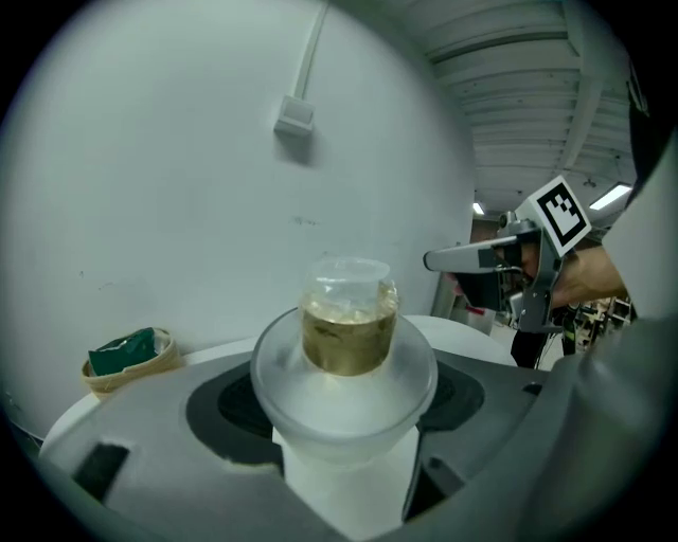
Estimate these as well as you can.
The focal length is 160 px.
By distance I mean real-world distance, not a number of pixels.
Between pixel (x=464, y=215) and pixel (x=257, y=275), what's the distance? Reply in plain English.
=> About 1690mm.
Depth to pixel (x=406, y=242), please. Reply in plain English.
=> 716mm, roughly.
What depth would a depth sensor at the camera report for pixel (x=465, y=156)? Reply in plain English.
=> Depth: 1073mm.
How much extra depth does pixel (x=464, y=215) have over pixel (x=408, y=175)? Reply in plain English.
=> Pixel (x=464, y=215) is 597mm farther back.
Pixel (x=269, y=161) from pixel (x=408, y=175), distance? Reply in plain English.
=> About 590mm apart.
